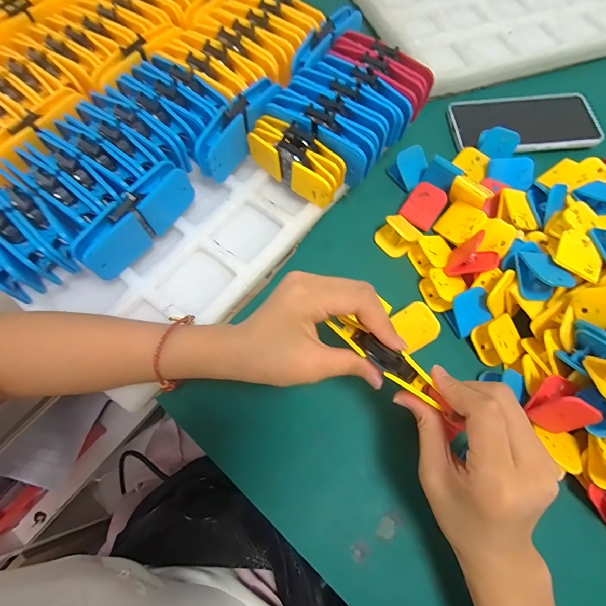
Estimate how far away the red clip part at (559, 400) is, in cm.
26.4
